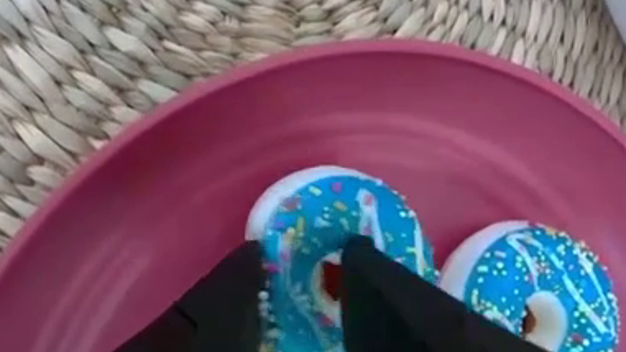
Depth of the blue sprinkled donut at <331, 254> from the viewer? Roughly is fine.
9 centimeters, roughly.
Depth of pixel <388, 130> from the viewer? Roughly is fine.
13 centimeters, roughly.
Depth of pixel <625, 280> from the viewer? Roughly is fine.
16 centimeters, roughly.
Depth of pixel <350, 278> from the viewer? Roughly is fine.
8 centimeters, roughly.
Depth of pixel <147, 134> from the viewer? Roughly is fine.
10 centimeters, roughly.
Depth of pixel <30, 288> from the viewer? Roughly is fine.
9 centimeters, roughly.
